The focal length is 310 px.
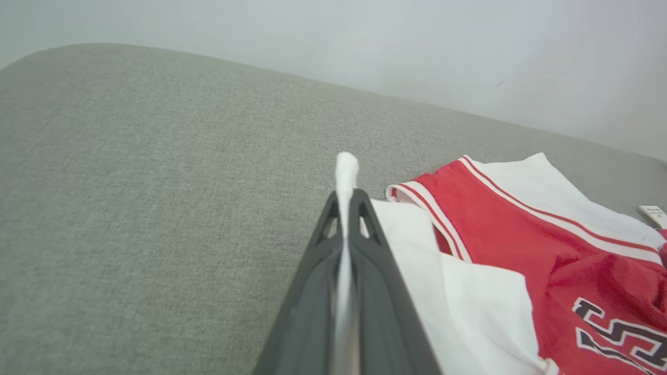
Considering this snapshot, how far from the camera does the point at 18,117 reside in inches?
7.59

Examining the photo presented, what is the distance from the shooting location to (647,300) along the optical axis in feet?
0.558

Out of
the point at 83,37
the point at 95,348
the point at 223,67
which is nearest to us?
the point at 95,348

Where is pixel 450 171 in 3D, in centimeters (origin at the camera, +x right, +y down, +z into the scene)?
(8.5, -1.2, 22.2)

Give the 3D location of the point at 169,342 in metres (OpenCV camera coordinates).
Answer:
(-0.065, 0.062, 0.125)

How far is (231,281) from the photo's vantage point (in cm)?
14.5

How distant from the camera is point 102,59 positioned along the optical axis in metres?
0.262

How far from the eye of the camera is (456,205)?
0.652 feet

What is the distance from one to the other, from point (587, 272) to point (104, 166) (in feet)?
0.969

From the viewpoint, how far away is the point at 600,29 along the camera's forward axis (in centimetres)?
44.4

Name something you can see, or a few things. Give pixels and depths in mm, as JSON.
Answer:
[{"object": "garment", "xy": [600, 291], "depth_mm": 186}]

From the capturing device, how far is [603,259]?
0.185 meters

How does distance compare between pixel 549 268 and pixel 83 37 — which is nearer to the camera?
pixel 549 268

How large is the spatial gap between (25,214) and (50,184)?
2.0 cm

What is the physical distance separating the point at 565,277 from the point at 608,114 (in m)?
0.585

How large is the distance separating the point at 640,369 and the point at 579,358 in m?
0.036

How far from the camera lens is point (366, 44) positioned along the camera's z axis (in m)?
0.443

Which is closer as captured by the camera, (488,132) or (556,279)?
(556,279)
